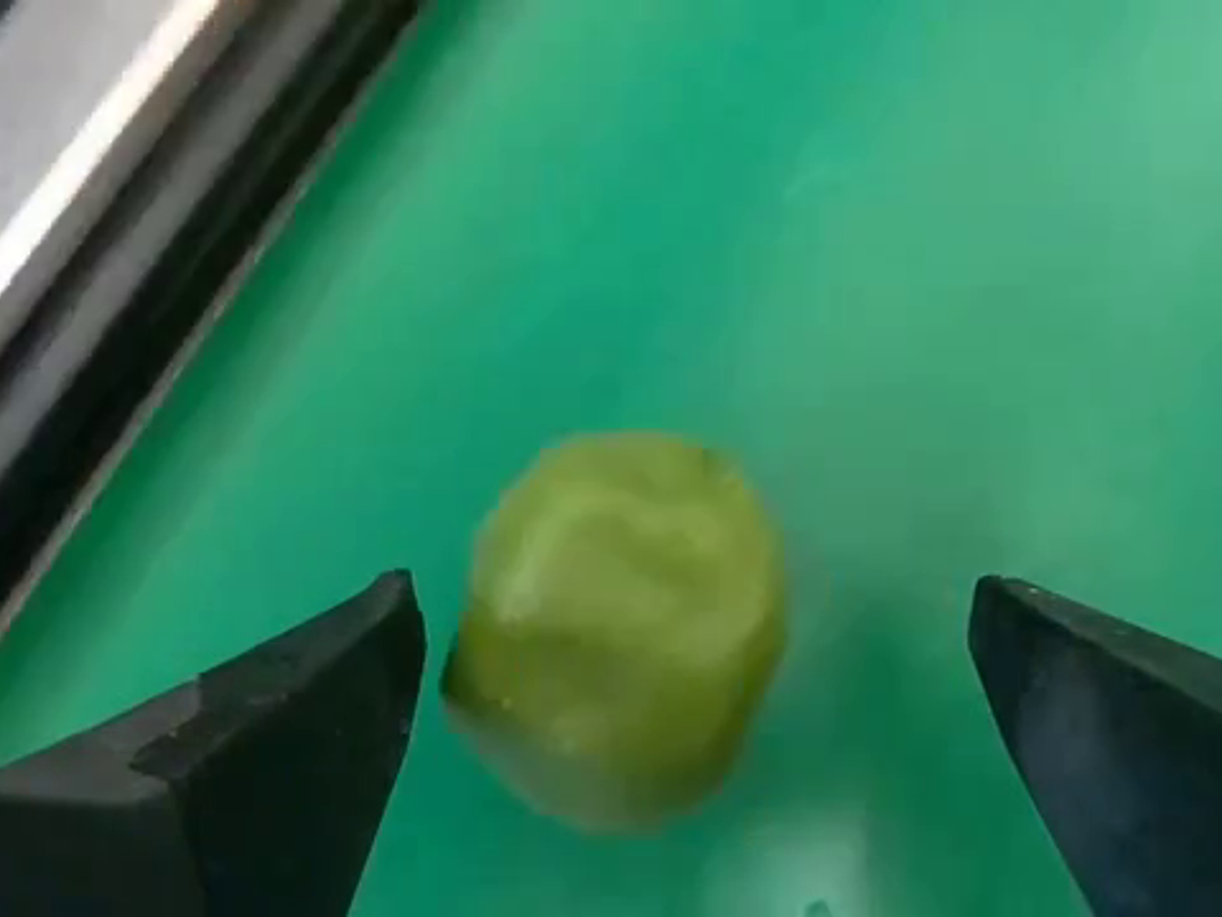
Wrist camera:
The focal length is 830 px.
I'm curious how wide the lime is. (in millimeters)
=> 42
